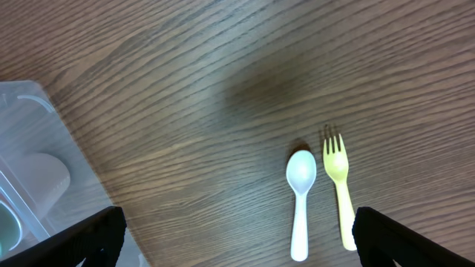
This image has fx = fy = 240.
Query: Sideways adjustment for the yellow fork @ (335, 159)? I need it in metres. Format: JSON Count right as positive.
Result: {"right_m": 0.106}
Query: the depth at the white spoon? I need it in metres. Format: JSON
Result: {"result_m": 0.262}
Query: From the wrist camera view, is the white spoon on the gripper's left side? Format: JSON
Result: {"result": false}
